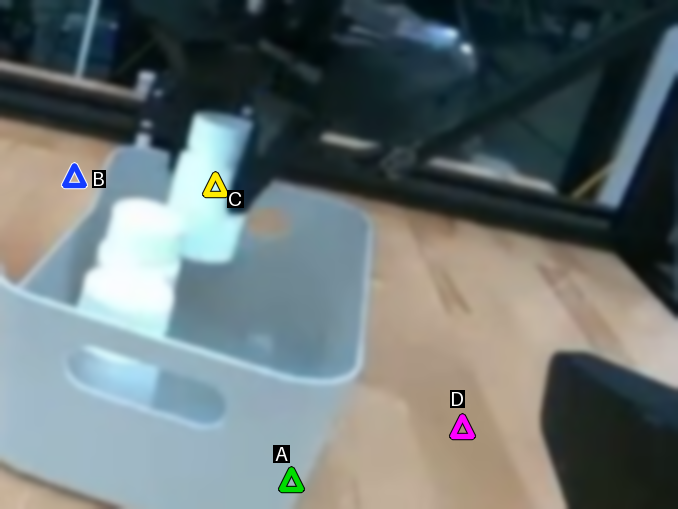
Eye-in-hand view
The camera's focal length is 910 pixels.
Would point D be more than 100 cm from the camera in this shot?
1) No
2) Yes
1
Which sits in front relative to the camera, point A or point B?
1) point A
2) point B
1
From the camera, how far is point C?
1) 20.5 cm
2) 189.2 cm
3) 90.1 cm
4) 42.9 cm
4
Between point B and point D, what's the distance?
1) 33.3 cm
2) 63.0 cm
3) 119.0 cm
1
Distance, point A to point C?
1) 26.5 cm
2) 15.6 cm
2
